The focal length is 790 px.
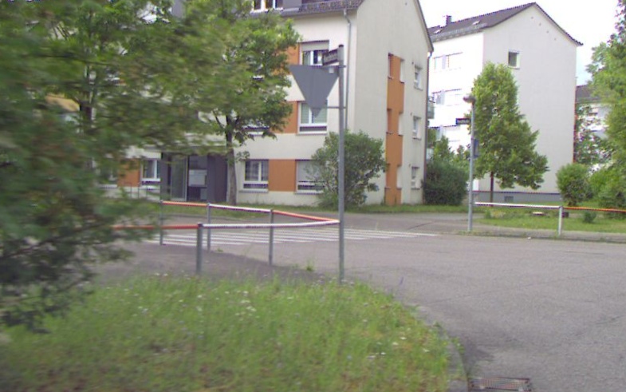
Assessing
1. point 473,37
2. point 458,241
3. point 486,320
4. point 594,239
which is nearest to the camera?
point 486,320

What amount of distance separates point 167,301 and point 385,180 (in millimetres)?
33387

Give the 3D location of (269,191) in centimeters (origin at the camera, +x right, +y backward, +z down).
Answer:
(-219, -3882, -22)

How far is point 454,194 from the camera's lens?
151ft

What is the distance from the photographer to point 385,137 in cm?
4053

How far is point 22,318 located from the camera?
640 centimetres

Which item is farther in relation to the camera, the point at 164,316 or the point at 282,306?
the point at 282,306

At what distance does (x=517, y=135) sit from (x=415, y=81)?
950 centimetres

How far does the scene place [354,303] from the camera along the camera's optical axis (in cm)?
862

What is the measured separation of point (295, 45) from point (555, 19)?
34.7 meters

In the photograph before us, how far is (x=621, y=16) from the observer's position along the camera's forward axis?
30.4 meters

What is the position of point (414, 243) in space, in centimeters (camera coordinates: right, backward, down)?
(253, -2072, 116)

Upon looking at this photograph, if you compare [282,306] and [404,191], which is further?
[404,191]

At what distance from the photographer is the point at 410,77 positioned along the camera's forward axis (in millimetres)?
43591

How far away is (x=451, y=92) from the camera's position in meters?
64.9

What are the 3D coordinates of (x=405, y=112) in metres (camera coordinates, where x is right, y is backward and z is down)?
(4.81, -43.09, -4.29)

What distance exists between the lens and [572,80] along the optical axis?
6703cm

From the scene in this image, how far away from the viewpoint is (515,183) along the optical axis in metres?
53.8

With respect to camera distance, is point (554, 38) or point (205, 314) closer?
point (205, 314)

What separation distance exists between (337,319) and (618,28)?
28.7m

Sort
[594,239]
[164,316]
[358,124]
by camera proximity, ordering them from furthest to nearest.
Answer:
[358,124] > [594,239] > [164,316]

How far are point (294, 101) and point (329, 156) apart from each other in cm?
458

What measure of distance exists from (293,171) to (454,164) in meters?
13.1
